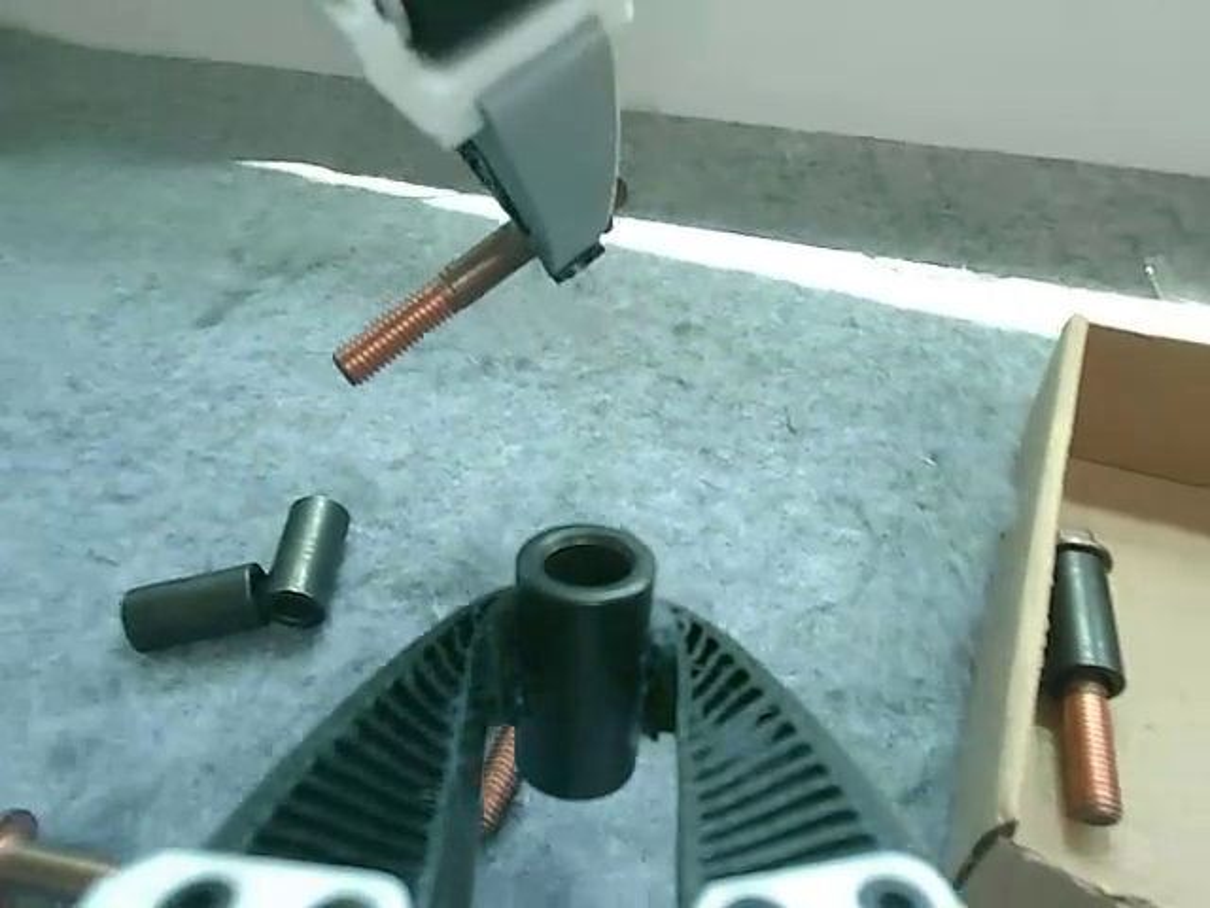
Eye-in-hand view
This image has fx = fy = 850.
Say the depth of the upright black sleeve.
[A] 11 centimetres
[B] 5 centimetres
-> A
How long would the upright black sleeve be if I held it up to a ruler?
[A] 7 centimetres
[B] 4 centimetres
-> B
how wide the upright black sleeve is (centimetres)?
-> 2 centimetres
